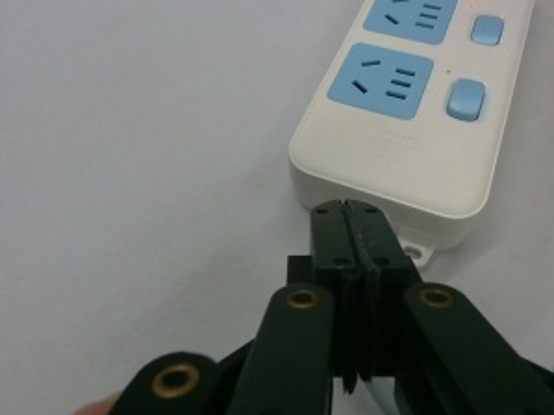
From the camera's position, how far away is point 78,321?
15.5cm

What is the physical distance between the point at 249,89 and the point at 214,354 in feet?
0.408

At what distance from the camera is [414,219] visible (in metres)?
0.134

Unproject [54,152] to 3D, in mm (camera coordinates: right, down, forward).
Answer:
(-104, -26, 197)

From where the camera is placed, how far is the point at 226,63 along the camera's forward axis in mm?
212

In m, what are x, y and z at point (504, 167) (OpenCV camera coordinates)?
(0.096, -0.017, 0.162)

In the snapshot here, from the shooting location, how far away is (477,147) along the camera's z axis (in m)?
0.136

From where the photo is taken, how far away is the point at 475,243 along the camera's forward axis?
0.486 ft

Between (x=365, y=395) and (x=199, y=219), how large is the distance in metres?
0.093

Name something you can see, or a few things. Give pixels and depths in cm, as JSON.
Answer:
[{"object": "blue switch", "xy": [464, 99], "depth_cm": 14.3}]

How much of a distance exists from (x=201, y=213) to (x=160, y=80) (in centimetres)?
8.4

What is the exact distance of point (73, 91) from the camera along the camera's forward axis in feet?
0.706

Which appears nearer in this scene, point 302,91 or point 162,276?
point 162,276

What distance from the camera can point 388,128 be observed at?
0.143 meters

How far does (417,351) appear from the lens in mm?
64

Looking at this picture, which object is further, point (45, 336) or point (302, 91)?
point (302, 91)

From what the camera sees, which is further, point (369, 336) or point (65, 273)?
point (65, 273)

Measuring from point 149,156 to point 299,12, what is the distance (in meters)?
0.118
